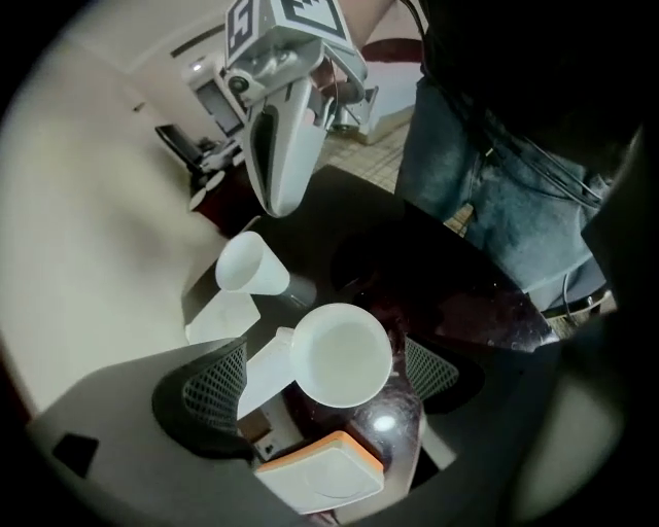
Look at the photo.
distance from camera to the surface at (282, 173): 9.2 centimeters
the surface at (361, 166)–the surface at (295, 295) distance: 148.5 centimeters
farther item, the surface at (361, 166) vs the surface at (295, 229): the surface at (361, 166)
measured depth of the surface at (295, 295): 24.9 centimeters
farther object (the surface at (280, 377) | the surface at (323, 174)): the surface at (323, 174)
